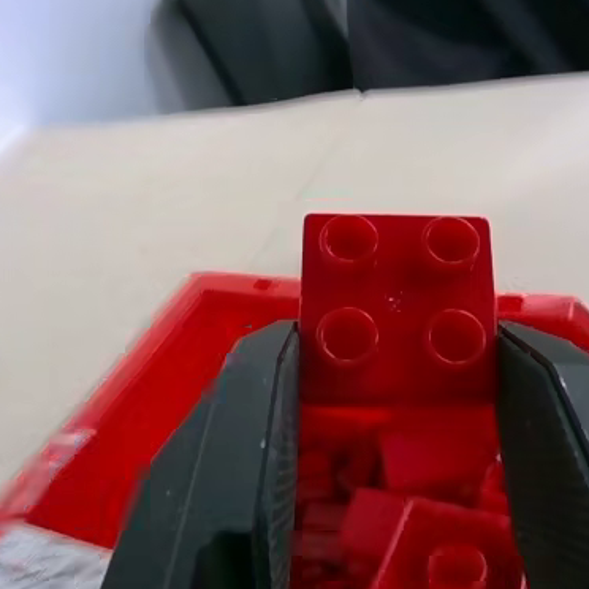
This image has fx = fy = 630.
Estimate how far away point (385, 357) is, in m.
0.097
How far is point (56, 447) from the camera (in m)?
0.207
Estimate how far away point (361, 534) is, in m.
0.192
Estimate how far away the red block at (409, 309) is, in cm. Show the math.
Physical size: about 3.1 cm
Edges: (301, 309), (494, 309)
Apparent size = 494 - 301 = 193 px
Depth = focal length * physical size / apparent size = 630 * 3.1 / 193 = 10.1 cm
